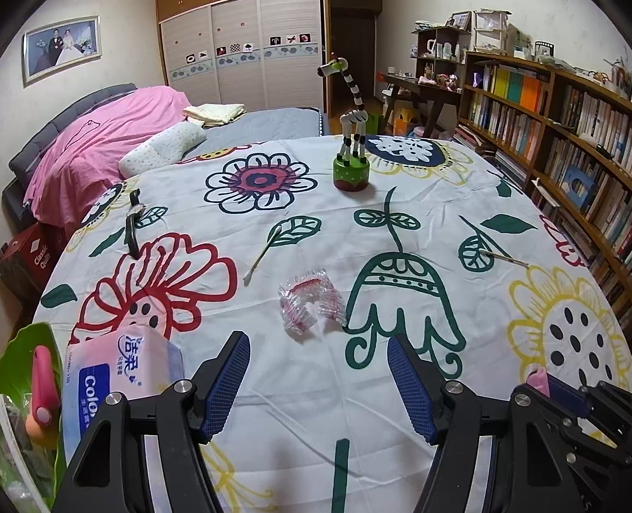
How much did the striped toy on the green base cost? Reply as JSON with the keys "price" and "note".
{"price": null, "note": "The photo doesn't show what the toy cost."}
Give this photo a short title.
Flower-print cloth in a bedroom
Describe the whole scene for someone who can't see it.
A white cloth printed with large colourful flowers fills the foreground, with a striped toy on a green base, a crumpled clear wrapper and a few other small things on it, and black gripper jaws with blue pads reach in from the bottom. Behind it are a bed with a pink cover on the left, pale wardrobe doors at the back and tall wooden shelves full of books on the right. A framed wedding picture hangs on the left wall.
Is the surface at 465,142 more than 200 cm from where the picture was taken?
nope
